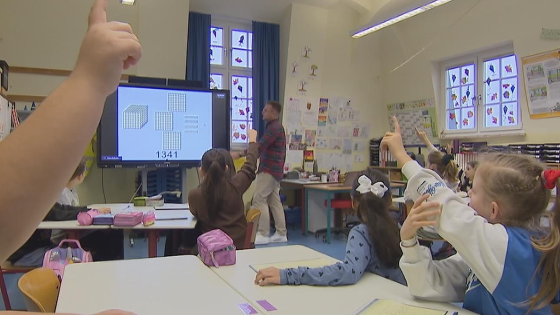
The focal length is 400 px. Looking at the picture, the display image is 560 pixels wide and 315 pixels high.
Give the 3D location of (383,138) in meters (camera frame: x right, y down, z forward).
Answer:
(0.36, -0.06, 1.38)

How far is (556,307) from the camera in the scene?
48.3 inches

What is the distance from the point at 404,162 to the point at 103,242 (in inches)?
109

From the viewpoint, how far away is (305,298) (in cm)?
126

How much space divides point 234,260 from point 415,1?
14.6 feet

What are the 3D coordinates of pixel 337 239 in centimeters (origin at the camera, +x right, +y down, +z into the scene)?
(77, 111, 530)

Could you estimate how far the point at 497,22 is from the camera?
525 cm

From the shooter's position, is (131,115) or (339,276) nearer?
(339,276)

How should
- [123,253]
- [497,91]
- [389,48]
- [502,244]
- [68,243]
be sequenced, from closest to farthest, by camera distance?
[502,244], [68,243], [123,253], [497,91], [389,48]

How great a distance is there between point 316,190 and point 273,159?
39.7 inches

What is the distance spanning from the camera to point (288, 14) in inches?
246

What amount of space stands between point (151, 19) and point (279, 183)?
8.66 ft

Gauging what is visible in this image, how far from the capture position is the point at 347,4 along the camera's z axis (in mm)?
6606

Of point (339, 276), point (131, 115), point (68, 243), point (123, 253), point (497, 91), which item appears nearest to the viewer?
point (339, 276)

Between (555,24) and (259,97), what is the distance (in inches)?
156

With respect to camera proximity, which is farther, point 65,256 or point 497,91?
point 497,91

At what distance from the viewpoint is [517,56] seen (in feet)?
16.7

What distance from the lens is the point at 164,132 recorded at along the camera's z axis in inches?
183

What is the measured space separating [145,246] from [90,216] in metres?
2.16

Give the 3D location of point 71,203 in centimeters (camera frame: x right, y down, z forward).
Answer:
(-163, 37, 317)

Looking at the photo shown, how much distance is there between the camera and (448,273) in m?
1.27

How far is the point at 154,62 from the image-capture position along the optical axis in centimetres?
520

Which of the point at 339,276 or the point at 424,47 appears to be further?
the point at 424,47
